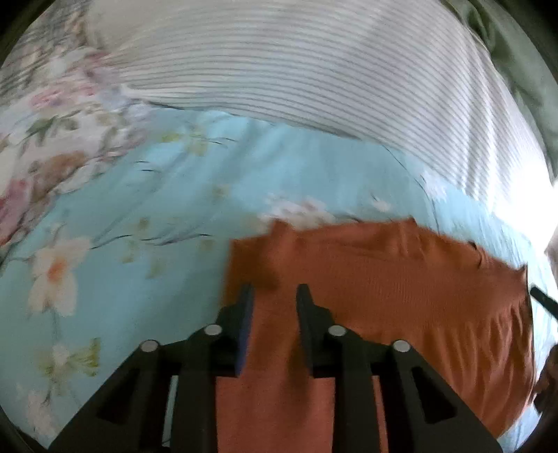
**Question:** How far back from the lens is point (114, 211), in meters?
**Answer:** Somewhere near 0.165 m.

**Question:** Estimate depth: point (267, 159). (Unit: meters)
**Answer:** Around 0.221 m.

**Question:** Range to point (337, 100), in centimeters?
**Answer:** 23.1 cm from the camera.

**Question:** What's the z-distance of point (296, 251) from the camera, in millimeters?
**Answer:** It's about 140 mm away.

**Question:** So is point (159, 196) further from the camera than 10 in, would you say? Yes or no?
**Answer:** no

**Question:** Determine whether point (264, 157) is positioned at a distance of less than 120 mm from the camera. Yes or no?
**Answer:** no

